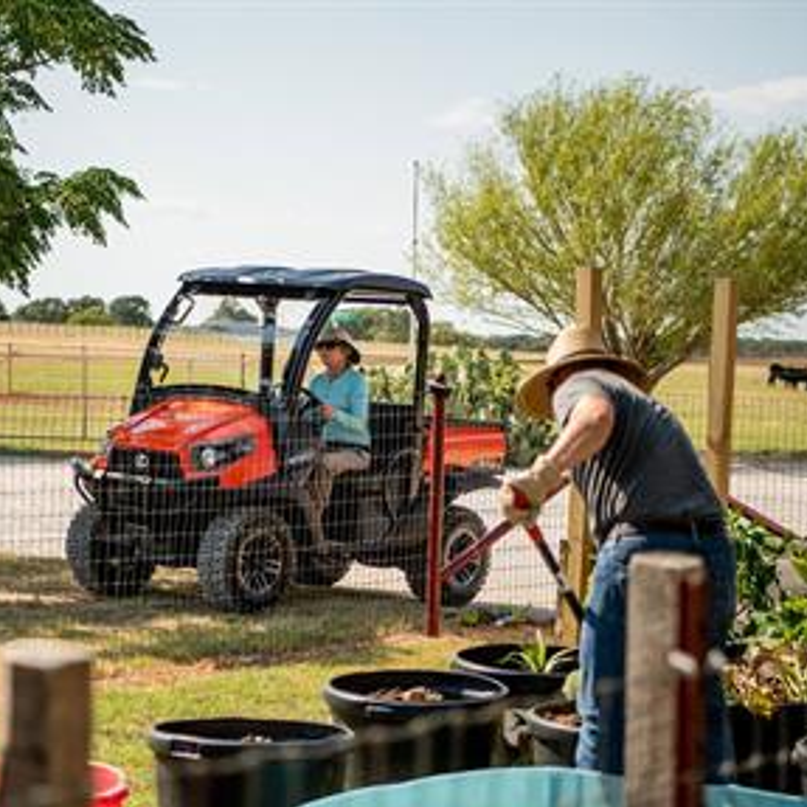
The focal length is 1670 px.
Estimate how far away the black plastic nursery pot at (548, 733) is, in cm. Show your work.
Endpoints: (551, 700), (551, 766)
True size ≈ 21.2 cm
Size in pixels = 766 − 700 = 66 px
Distance from the camera = focal length × true size ÷ size in pixels = 1670 × 21.2 ÷ 66 = 536.4 cm
